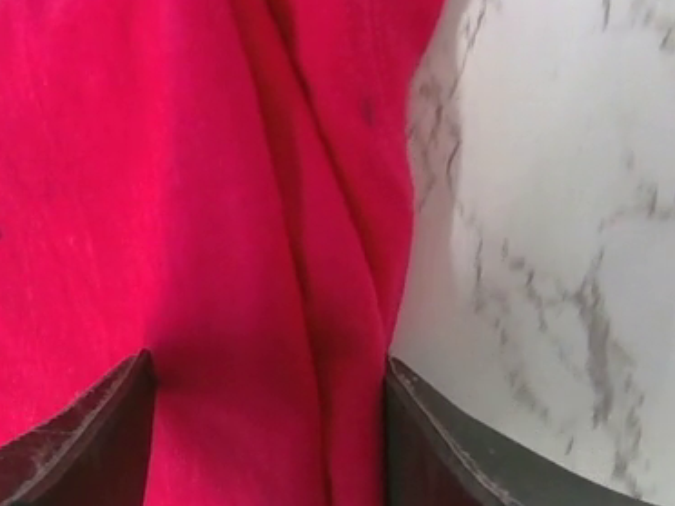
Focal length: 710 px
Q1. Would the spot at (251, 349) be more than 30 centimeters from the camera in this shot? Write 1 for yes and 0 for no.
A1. 0

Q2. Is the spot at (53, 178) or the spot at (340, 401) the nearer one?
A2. The spot at (340, 401), by the look of it.

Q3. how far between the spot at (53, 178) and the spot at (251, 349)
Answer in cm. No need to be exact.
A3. Roughly 6 centimeters.

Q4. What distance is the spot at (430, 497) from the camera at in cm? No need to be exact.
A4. Somewhere near 10 centimeters.

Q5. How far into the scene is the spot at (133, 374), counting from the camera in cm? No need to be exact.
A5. 13 centimeters, roughly.

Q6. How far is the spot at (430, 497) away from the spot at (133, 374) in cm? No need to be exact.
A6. Close to 6 centimeters.

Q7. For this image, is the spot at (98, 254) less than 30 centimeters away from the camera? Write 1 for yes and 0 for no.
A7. 1

